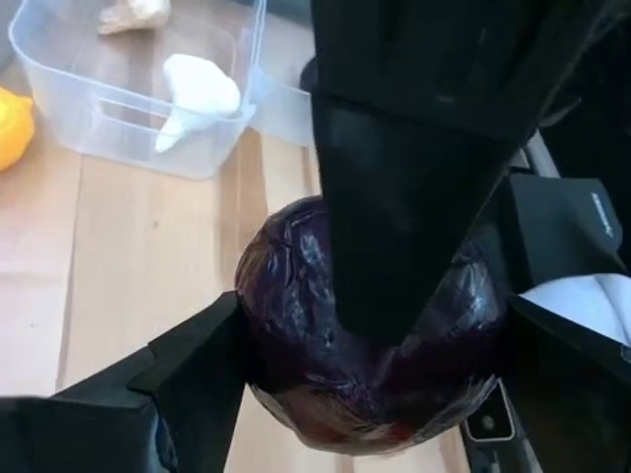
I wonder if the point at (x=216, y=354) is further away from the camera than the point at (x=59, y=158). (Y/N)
N
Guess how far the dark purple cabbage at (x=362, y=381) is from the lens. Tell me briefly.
It's about 79 millimetres away.
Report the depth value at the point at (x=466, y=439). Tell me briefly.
It's about 323 millimetres away.
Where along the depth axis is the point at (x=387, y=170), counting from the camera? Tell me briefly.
The camera is 61 millimetres from the point at (x=387, y=170).
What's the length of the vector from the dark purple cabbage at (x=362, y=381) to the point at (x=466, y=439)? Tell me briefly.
297 millimetres or so.
